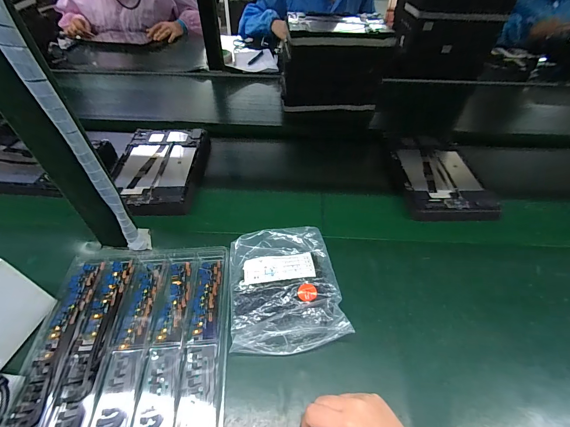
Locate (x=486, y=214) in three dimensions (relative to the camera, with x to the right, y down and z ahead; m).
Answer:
(0.347, 0.002, 0.485)

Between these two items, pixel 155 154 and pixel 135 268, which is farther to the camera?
pixel 155 154

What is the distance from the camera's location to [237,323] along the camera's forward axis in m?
0.355

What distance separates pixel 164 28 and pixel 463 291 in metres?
1.341

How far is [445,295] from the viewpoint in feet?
1.290

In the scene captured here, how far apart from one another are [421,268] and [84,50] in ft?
4.681

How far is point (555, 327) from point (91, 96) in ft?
4.839

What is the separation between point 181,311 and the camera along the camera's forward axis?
370mm

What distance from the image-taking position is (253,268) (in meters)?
0.400

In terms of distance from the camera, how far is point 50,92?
0.889 feet

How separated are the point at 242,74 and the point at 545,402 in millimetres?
1018

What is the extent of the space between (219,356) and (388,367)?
0.198m

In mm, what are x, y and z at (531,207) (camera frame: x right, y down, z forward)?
(454, -10, 521)

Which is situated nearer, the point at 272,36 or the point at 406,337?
the point at 406,337

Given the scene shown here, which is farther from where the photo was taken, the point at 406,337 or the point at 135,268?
the point at 135,268

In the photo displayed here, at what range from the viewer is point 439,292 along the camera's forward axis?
0.396 metres

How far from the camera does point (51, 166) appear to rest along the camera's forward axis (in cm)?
33.1

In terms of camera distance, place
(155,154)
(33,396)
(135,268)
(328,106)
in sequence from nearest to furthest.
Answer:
1. (33,396)
2. (135,268)
3. (155,154)
4. (328,106)

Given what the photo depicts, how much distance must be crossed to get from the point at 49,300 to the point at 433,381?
47.9 centimetres

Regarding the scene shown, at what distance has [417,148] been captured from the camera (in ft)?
2.005

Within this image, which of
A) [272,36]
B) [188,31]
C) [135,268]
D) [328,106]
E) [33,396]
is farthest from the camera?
[188,31]

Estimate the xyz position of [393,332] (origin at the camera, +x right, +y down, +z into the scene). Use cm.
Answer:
(13.9, 15.2, 35.8)

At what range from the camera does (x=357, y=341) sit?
1.136 ft
